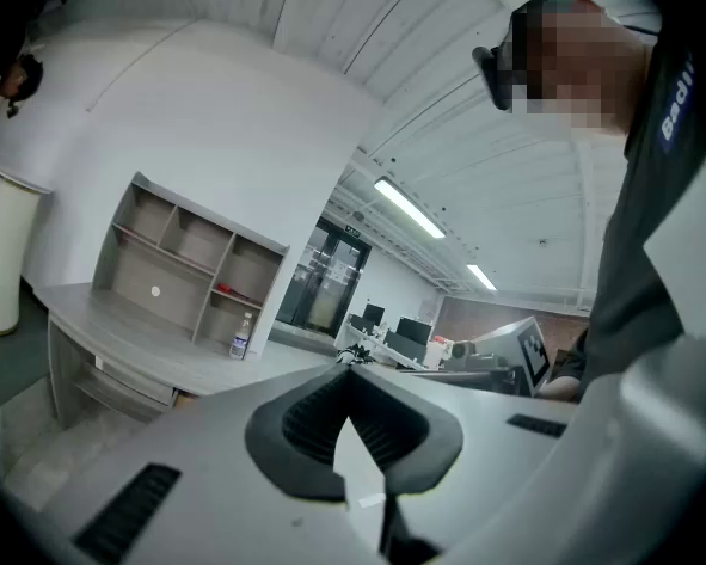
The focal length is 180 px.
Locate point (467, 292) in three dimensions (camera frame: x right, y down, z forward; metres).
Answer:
(3.144, 0.266, 4.487)

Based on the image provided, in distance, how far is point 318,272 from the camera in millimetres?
3736

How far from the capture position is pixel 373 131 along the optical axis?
1.560 meters

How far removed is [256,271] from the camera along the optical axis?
84.8 cm

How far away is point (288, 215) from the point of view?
90.8 centimetres

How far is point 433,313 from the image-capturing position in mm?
5034

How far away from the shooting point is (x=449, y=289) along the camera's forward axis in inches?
184.18

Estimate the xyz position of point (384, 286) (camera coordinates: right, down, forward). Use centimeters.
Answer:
(74.2, 8.6, 426.4)

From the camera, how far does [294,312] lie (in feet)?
11.781

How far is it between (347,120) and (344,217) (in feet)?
7.480

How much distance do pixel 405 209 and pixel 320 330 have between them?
3007mm

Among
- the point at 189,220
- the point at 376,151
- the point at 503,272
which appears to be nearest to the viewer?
the point at 189,220

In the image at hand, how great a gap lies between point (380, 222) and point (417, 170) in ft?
4.279

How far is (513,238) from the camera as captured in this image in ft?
6.957

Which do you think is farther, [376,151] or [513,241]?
[513,241]

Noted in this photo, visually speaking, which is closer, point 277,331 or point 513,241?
point 513,241

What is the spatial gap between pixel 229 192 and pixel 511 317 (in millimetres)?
5051

